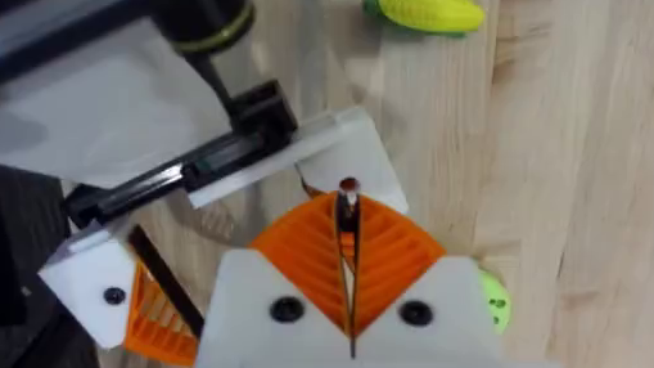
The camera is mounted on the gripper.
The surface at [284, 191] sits 40.3 cm from the camera.
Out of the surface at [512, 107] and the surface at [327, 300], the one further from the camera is the surface at [512, 107].
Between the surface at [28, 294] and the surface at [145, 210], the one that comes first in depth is the surface at [145, 210].
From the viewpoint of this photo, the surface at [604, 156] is 41.0 cm away.
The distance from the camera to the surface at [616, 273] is 45.2 cm.
